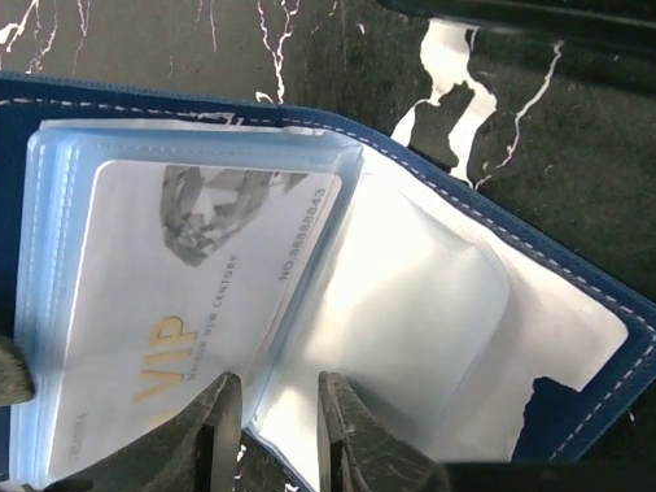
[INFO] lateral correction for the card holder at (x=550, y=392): Right
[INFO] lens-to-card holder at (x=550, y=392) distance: 112 millimeters
